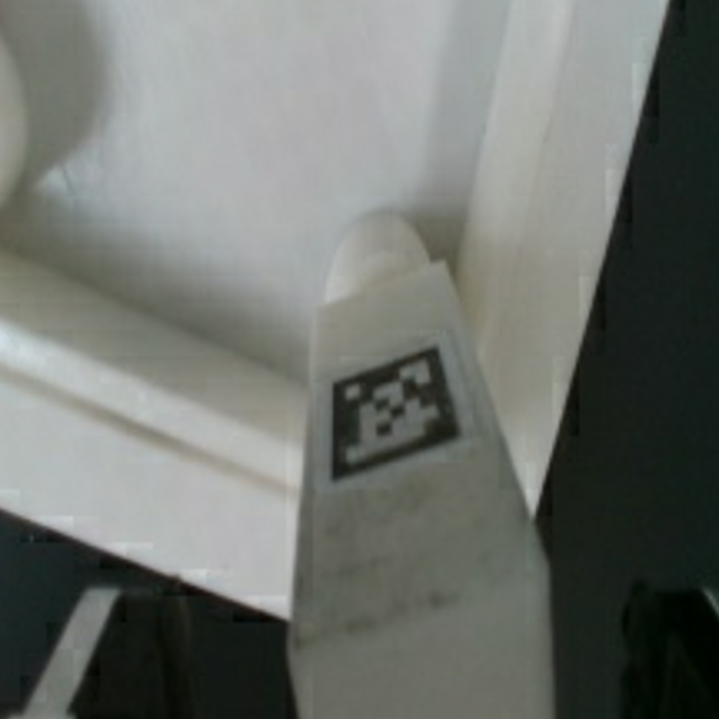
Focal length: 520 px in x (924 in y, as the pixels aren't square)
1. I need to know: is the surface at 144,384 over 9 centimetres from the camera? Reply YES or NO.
YES
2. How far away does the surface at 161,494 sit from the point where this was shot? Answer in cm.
roughly 13.9 centimetres
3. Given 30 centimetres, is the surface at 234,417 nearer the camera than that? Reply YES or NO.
YES
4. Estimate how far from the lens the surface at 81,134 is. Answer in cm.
roughly 14.5 centimetres
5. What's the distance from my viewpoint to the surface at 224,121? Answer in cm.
roughly 14.5 centimetres
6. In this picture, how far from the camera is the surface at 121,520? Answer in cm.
roughly 14.0 centimetres
